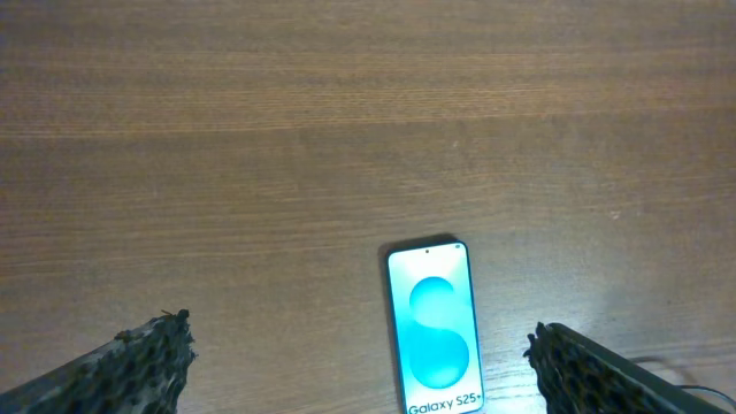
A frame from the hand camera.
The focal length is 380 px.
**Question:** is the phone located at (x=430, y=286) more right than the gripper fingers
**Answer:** Yep

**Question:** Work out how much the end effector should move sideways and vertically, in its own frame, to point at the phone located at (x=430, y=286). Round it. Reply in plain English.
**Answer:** Aligning the claw with the phone located at (x=430, y=286) in the tool frame takes 6 centimetres to the right and 14 centimetres down.

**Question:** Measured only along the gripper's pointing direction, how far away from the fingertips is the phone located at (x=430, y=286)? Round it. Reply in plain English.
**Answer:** The approach depth from the fingertips to the phone located at (x=430, y=286) is about 19 centimetres.

